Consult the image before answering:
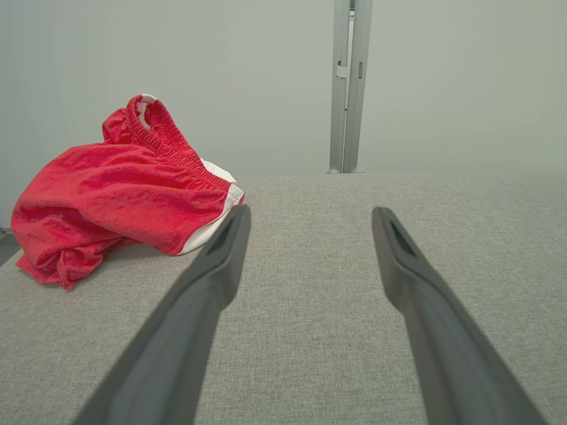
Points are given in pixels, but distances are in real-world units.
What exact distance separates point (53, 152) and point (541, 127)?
123.9 cm

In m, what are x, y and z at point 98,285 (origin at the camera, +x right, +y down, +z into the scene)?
(-0.168, 0.066, 0.287)

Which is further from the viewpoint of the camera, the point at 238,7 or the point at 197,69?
the point at 197,69

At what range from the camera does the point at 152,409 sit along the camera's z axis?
5.5 cm

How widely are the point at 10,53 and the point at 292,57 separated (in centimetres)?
62.8

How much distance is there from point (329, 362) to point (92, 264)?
0.233 m

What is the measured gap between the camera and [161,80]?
2.262ft

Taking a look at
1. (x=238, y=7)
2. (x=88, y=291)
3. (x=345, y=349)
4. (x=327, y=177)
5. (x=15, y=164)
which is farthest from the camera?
(x=15, y=164)

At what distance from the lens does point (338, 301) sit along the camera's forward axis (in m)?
0.251

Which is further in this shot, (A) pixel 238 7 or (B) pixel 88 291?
(A) pixel 238 7

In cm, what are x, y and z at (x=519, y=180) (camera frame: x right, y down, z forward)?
(35.1, -4.8, 42.6)

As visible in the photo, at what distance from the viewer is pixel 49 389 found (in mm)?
209

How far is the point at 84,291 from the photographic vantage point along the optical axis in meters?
0.282

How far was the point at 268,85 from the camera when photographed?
27.13 inches

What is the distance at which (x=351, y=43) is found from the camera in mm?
638

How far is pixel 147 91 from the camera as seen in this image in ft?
2.304

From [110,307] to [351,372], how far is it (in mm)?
201
